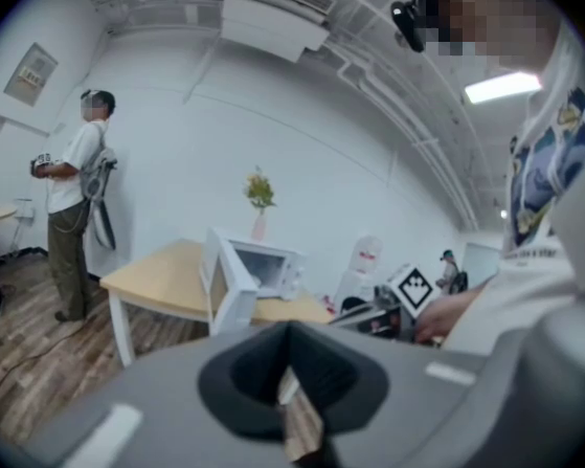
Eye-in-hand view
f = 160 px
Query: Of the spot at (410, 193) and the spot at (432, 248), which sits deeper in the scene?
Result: spot at (432, 248)
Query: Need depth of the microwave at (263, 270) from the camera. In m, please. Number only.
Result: 0.82
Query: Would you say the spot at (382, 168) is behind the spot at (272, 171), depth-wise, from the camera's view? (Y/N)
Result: Y.
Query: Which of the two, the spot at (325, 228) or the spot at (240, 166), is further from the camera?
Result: spot at (325, 228)
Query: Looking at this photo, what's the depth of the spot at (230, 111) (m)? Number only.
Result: 1.29
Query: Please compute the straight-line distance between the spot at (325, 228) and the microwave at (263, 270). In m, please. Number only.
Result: 1.11
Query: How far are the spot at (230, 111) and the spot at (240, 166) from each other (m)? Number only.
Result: 0.60
